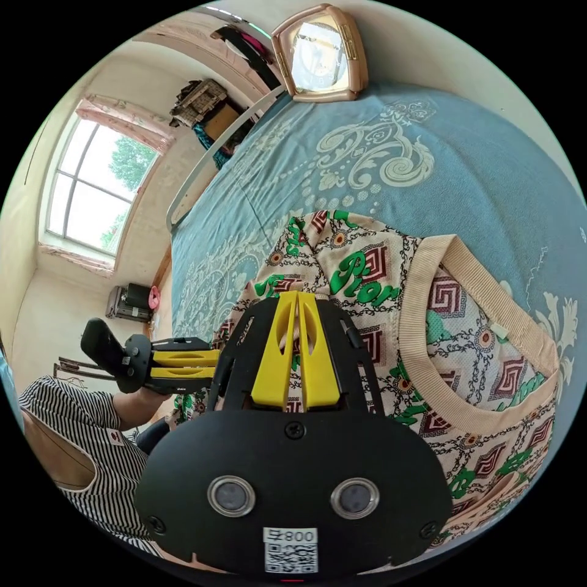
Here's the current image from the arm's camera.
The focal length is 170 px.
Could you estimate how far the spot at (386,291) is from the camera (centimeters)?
13.6 centimeters.
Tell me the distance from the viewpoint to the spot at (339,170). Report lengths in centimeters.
19.4 centimeters.
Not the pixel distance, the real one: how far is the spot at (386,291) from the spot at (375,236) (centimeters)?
5.4 centimeters.
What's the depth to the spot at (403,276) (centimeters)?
12.8 centimeters.
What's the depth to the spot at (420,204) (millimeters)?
128 millimeters.
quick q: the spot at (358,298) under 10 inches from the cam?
Yep.
